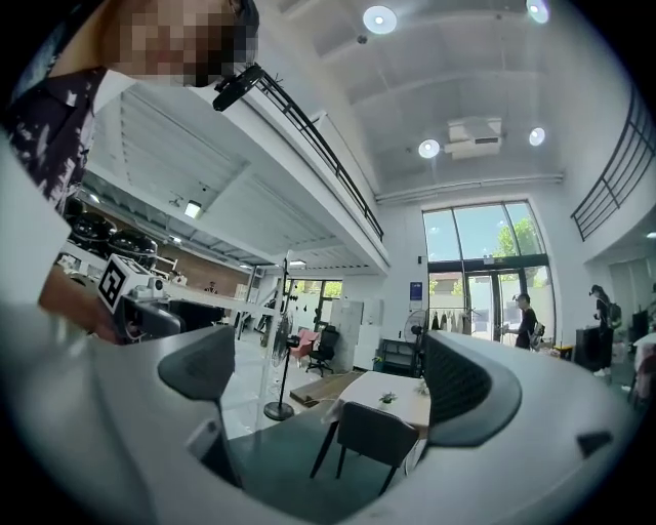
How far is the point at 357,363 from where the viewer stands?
10.881 ft

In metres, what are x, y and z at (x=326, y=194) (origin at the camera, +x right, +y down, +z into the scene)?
(0.009, -0.805, 1.840)

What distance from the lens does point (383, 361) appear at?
317.4 cm

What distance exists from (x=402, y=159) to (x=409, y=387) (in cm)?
534.5

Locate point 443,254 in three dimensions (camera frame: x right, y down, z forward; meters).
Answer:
(3.220, -0.108, 3.629)

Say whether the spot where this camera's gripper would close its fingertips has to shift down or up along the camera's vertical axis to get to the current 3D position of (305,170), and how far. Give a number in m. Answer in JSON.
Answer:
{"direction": "up", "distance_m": 1.022}

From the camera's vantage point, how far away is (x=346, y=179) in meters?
2.881

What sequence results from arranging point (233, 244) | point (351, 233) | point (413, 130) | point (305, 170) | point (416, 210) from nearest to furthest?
point (233, 244)
point (305, 170)
point (351, 233)
point (413, 130)
point (416, 210)

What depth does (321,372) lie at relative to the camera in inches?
129.01

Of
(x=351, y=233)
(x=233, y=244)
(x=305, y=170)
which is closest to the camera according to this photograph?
(x=233, y=244)

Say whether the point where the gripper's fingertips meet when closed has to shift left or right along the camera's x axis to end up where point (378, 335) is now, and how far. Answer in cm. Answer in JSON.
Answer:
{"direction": "right", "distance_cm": 127.1}

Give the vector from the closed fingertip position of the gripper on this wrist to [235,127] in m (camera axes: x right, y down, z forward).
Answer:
(-0.752, -1.155, 0.842)

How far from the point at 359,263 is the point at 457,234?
2.982 metres

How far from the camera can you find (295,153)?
1.429 m

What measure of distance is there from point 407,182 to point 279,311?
5364mm

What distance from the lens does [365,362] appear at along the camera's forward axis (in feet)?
10.576

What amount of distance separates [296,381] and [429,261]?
441.0 cm

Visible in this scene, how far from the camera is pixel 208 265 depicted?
5.031 m

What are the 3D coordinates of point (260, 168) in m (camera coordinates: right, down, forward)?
(-0.666, -0.926, 1.386)

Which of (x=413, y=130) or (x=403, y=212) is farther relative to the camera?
(x=403, y=212)

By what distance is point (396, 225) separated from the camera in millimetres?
4496

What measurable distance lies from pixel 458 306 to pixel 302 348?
4.146 metres

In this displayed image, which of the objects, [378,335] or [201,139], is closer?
[201,139]

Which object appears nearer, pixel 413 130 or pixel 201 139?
pixel 201 139

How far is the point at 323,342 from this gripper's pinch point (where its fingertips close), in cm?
449.5

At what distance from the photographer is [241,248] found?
45.33 inches

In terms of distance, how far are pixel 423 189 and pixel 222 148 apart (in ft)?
15.966
